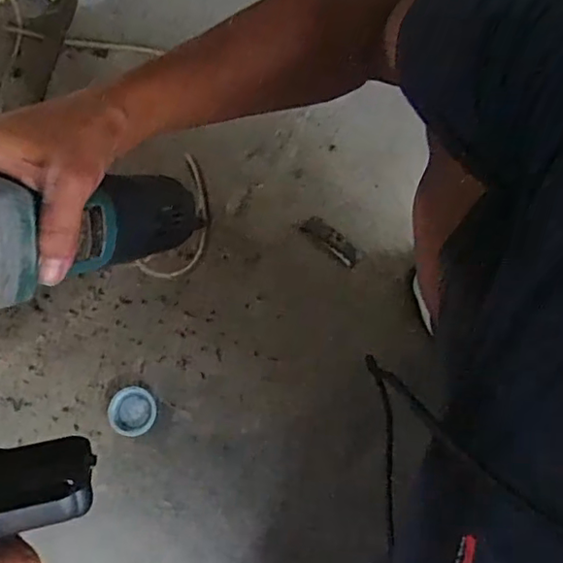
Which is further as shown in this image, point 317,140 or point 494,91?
point 317,140

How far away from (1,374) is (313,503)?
0.461 metres

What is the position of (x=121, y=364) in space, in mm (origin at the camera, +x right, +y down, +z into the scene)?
(-218, 113, 798)

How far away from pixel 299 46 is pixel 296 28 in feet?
0.041

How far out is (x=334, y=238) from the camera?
813 mm

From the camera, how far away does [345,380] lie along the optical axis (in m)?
0.784

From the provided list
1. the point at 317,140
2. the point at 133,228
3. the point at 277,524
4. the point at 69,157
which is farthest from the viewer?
the point at 317,140

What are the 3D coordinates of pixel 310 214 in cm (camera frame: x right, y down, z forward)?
(4.1, -9.6, 83.6)

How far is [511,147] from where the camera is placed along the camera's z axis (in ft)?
1.273

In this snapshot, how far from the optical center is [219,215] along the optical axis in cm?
84.1

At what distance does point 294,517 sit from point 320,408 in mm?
141

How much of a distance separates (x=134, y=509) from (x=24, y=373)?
24.3 cm

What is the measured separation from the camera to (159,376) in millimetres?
796

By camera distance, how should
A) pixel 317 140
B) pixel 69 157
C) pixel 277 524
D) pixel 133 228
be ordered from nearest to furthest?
pixel 69 157
pixel 133 228
pixel 277 524
pixel 317 140

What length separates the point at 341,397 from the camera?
777 millimetres

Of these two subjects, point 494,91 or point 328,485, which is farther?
point 328,485

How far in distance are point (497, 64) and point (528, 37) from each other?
0.022 meters

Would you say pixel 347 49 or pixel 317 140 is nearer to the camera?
pixel 347 49

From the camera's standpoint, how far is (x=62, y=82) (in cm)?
91.8

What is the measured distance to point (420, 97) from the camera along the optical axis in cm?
38.0

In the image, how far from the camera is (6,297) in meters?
0.313

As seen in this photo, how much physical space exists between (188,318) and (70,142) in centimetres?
48.4

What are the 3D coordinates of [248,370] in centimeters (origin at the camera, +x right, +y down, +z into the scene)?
(-4.6, 12.1, 79.7)
